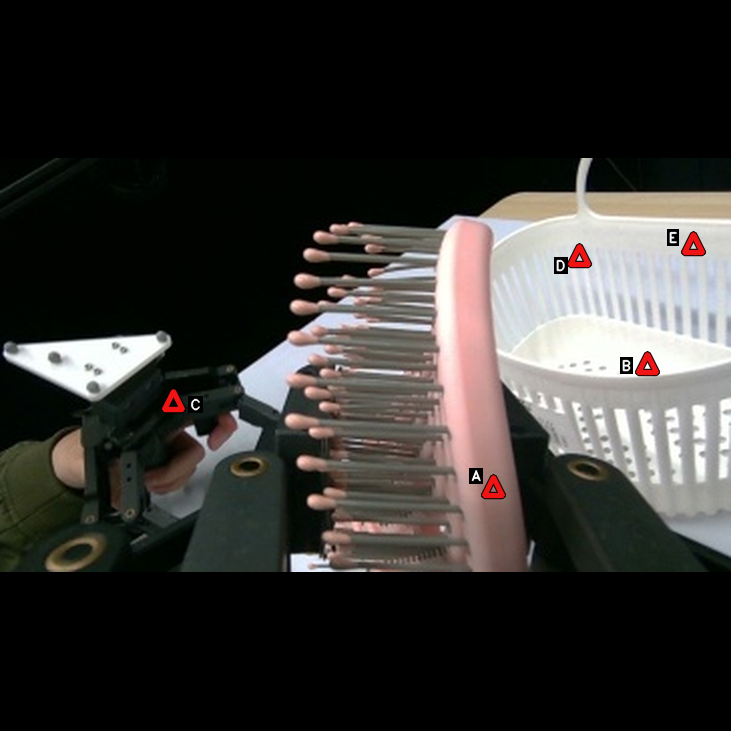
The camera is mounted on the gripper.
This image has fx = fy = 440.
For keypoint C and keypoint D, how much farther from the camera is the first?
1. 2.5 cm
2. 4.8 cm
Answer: 2
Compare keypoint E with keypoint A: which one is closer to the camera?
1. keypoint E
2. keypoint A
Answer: 2
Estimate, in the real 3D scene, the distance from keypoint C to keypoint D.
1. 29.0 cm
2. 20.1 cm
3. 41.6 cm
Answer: 1
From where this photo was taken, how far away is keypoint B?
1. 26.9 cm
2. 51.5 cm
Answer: 1
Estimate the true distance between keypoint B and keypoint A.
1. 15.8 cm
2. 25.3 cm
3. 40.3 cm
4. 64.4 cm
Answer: 2
